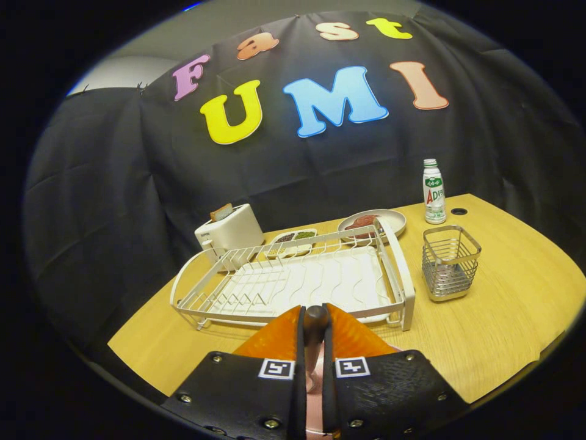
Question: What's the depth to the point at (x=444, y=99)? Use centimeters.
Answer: 45.1 cm, roughly.

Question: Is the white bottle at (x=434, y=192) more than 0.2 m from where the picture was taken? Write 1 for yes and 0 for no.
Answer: 1

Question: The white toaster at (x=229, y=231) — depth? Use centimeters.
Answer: Roughly 53.8 cm from the viewpoint.

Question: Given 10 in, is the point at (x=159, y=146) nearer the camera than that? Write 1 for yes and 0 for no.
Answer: 0

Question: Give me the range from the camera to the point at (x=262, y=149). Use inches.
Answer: 28.3 in from the camera.

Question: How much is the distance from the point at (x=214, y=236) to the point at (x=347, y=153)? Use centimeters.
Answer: Approximately 52.7 cm.

